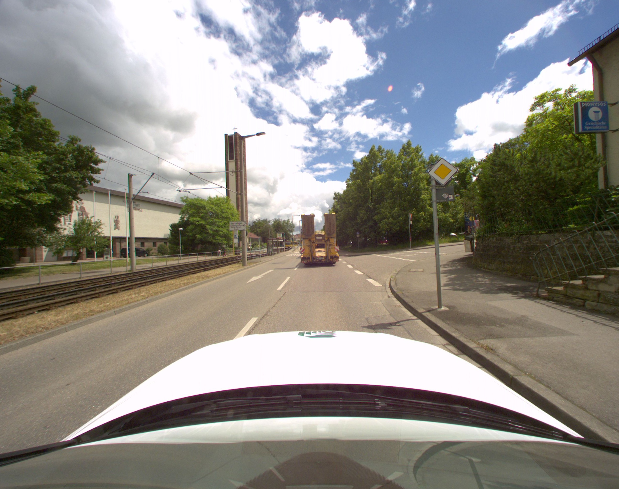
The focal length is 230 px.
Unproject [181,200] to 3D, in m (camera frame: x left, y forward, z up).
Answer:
(23.40, 40.88, 7.44)

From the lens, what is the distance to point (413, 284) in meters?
7.39

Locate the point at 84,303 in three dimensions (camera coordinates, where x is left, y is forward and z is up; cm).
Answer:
(693, 699, -180)

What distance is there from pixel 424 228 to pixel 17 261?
3737 centimetres

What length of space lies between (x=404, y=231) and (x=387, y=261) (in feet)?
55.9

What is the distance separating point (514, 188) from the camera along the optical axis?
6.86 m

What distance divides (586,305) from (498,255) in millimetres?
4282

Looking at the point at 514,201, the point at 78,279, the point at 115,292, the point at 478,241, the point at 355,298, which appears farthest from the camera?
the point at 78,279

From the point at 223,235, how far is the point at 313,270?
32210 millimetres

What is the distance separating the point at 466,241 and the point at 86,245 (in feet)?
105

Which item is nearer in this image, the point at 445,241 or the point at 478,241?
the point at 478,241

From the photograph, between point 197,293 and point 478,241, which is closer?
point 197,293

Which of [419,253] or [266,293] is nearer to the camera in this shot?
[266,293]

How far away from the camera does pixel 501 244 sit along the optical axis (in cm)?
816

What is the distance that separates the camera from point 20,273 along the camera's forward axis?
1528cm

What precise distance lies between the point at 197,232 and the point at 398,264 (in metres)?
36.2

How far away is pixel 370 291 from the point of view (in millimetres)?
7276

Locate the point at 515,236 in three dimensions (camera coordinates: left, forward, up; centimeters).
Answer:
(-664, 761, 22)

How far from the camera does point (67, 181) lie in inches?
575

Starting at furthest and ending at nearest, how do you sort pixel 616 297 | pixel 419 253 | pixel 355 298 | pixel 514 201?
pixel 419 253 → pixel 514 201 → pixel 355 298 → pixel 616 297

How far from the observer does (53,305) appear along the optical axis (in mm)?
6723

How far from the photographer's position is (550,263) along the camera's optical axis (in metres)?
6.36

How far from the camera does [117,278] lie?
12.6 meters
